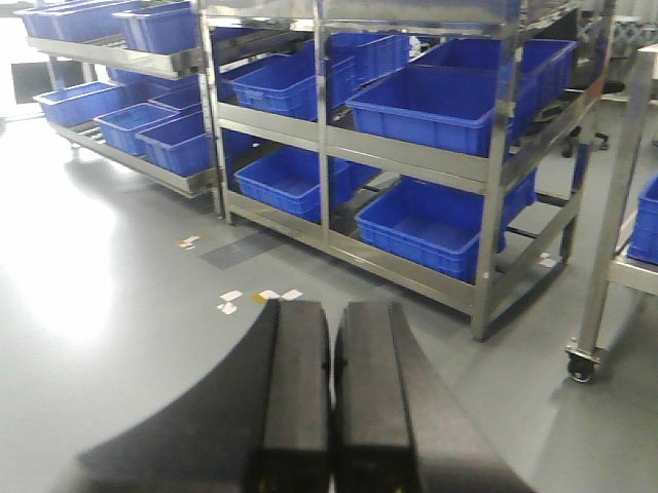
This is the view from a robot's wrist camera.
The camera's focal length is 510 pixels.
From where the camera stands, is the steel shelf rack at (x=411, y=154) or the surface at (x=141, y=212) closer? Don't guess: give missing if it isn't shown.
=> steel shelf rack at (x=411, y=154)
